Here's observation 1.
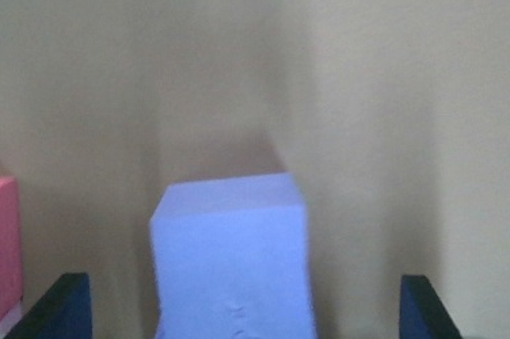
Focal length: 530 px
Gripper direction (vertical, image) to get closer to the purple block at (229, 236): up.
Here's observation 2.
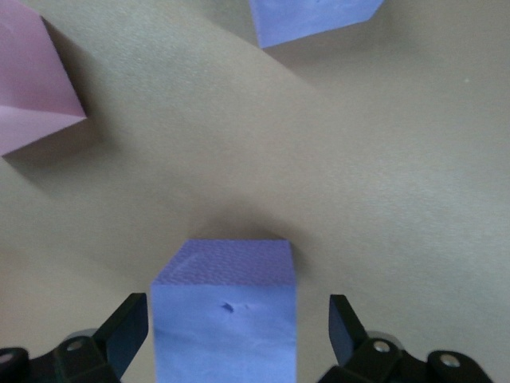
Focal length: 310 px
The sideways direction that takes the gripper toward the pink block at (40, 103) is left.
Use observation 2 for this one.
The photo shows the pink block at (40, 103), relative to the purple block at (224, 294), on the left.
